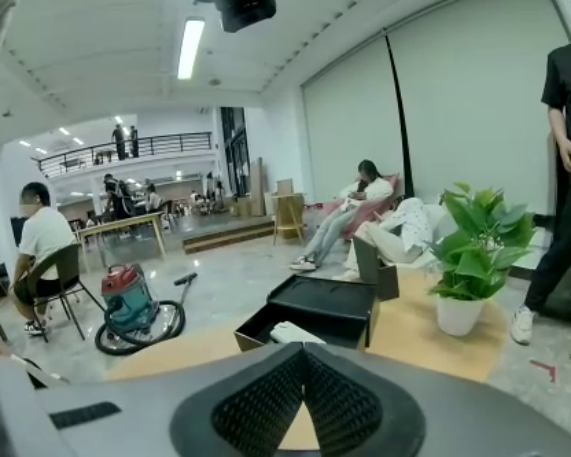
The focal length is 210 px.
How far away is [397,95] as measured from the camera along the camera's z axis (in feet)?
6.26

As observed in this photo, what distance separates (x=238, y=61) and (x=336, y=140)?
78.29 inches

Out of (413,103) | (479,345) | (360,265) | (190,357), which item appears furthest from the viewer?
(413,103)

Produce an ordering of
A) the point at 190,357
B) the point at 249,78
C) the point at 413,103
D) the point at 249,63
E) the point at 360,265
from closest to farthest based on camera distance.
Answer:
the point at 190,357 < the point at 360,265 < the point at 413,103 < the point at 249,63 < the point at 249,78

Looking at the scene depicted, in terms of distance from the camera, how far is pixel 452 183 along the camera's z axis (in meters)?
1.64

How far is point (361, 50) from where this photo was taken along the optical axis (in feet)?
6.92

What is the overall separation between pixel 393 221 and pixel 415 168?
0.89 m

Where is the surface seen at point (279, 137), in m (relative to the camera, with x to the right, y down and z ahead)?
(-0.133, -1.751, 3.875)

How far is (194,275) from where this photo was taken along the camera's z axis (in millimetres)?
2136

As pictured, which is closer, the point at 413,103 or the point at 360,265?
the point at 360,265

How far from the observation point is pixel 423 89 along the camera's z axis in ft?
5.41

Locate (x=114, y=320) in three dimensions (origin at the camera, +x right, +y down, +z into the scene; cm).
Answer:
(-120.3, 61.7, 116.0)

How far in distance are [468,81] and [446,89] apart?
22.7cm

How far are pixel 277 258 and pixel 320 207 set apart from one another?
1129 mm

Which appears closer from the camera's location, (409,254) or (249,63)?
(409,254)

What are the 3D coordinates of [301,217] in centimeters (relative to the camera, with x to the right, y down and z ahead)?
(23.6, -16.6, 312.4)

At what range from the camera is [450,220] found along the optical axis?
4.556 ft

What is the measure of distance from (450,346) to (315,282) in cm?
35.5

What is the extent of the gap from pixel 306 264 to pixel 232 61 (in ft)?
10.50

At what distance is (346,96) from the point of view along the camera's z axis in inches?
99.79

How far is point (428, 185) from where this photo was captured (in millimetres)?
1874

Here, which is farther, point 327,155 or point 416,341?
point 327,155

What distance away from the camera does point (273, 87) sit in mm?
3542
